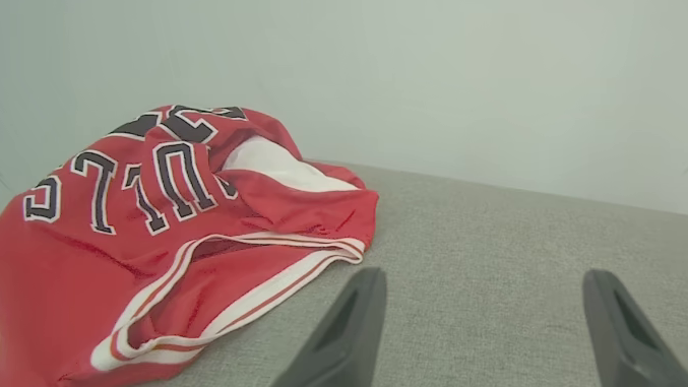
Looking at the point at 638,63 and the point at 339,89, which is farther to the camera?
the point at 339,89

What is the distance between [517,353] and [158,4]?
0.659 metres

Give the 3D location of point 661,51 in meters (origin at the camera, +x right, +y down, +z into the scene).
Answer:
(0.380, -0.180, 0.548)

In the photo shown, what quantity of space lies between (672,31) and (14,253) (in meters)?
0.656

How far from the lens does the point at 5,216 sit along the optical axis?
13.67 inches

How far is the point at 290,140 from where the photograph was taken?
44.5 centimetres

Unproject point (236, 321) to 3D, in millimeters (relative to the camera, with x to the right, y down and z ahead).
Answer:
(-59, 72, 286)

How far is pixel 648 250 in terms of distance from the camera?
1.126ft

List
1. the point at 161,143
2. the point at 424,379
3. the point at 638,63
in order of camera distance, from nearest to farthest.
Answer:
the point at 424,379
the point at 161,143
the point at 638,63

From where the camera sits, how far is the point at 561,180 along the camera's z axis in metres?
0.636

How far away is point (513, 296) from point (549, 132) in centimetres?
39.5

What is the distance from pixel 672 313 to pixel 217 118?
35.1 cm

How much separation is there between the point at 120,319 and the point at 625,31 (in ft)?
1.934

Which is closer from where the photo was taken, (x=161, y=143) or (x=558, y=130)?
(x=161, y=143)

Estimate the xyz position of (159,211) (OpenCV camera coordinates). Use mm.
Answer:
(-121, 14, 367)

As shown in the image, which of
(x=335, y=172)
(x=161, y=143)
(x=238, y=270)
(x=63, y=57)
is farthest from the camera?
(x=63, y=57)

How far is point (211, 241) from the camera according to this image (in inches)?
13.65

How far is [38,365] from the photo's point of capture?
0.801 feet

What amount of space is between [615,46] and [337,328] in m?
0.611

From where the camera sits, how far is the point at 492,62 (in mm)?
617

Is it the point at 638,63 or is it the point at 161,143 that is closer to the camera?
the point at 161,143

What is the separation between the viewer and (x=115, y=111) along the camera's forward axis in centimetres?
80.5

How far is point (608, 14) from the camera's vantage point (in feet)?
1.825
